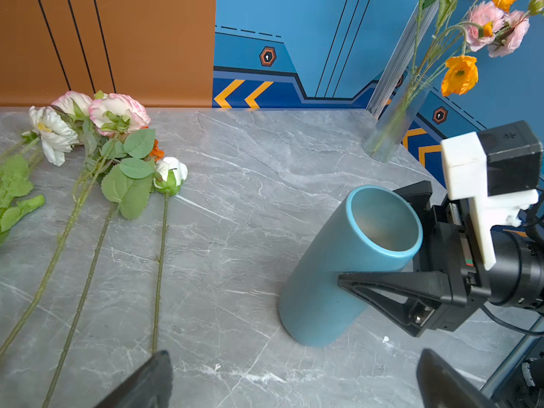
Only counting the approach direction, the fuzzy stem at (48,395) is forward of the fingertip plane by 8.9cm.
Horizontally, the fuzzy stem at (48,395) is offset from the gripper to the left.
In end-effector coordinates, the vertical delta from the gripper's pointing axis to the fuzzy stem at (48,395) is 16.6cm down.
